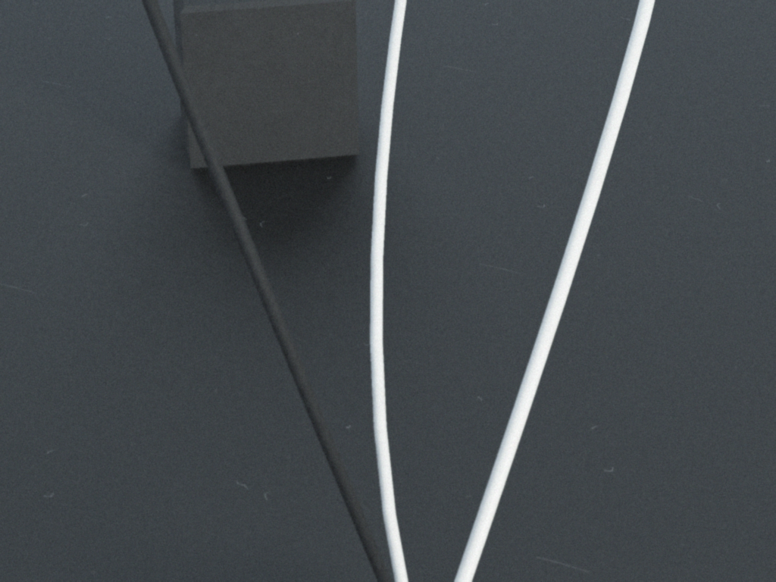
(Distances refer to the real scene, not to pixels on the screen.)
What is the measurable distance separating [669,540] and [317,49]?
0.29 meters

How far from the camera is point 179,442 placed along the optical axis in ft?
2.32

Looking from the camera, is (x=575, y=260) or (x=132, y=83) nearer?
(x=575, y=260)

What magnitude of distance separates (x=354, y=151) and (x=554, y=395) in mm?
193

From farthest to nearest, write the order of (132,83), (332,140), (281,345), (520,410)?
(132,83) → (332,140) → (520,410) → (281,345)

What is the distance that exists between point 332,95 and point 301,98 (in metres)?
0.01

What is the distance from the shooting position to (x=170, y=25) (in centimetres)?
100.5

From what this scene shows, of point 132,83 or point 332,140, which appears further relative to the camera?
point 132,83

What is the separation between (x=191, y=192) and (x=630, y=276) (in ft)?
0.60

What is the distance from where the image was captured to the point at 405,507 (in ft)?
2.22

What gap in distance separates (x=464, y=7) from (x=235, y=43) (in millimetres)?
198

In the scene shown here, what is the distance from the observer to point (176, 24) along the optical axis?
88.1cm

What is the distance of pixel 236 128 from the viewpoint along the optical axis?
86.8cm

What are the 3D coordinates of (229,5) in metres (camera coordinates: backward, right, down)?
(-0.842, -0.063, -0.112)

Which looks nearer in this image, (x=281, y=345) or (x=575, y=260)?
(x=281, y=345)

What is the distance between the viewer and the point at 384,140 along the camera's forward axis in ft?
1.93

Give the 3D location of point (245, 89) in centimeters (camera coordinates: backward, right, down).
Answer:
(-86.0, -5.7, -8.1)

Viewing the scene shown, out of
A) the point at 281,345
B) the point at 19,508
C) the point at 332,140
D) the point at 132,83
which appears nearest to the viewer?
the point at 281,345

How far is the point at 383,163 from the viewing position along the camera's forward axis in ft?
1.92

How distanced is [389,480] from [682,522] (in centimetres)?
14.8

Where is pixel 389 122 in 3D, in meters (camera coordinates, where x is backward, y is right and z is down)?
(-0.593, 0.000, -0.047)

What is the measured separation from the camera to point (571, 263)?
22.61 inches

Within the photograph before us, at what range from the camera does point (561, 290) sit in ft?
1.87
